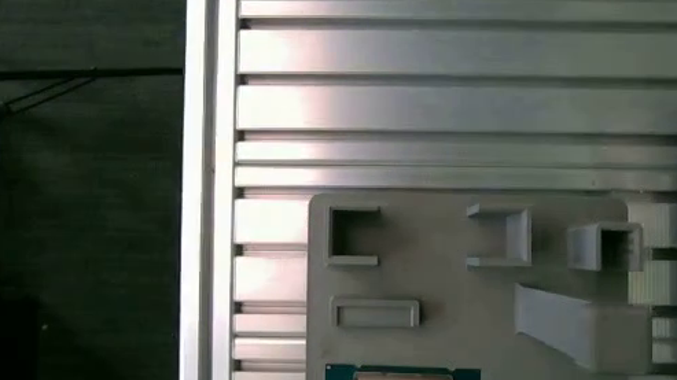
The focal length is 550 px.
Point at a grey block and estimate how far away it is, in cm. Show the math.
Position in the image: (603, 336)
Endpoints: (577, 362), (588, 301)
Size in the image = sqrt((588 - 577)^2 + (362 - 301)^2) = 62 px
Physical size: about 2.8 cm
Depth = focal length * physical size / size in the image = 550 * 2.8 / 62 = 24.8 cm
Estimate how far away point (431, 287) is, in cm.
36.9
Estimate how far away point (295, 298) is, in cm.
37.7
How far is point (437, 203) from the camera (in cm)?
37.2
